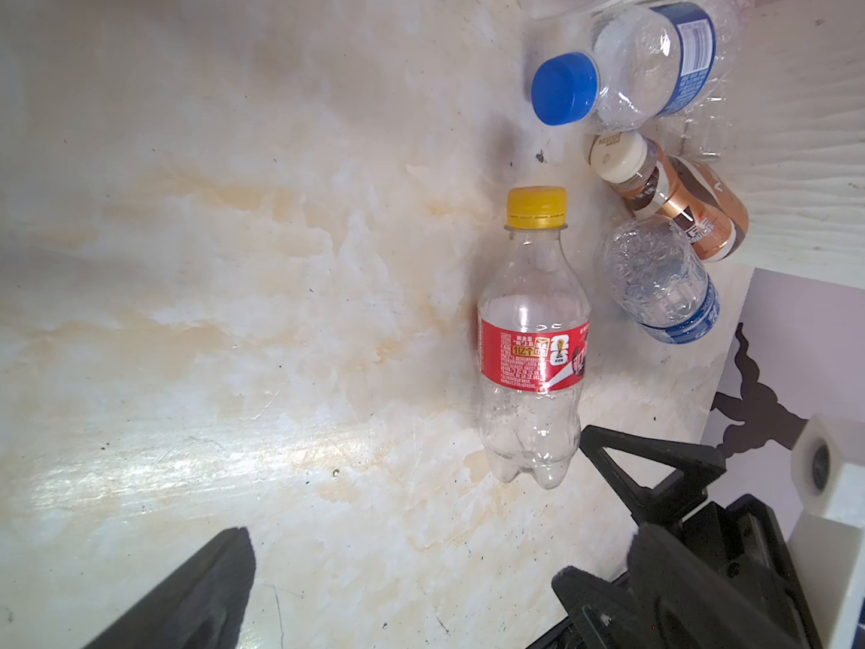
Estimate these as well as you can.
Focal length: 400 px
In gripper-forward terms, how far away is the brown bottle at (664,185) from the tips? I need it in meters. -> Roughly 0.225m.
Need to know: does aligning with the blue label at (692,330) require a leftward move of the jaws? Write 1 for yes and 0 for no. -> 0
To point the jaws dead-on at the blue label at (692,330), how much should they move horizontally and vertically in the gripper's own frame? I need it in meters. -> Shift 0.212m right and 0.064m down.
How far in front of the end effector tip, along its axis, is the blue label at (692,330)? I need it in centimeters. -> Estimated 22.8cm.
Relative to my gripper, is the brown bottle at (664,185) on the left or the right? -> Right, judging by the image.
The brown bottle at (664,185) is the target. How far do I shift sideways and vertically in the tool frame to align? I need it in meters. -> Move the gripper 0.161m right and 0.043m up.
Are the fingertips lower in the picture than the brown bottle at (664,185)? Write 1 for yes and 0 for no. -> 1.
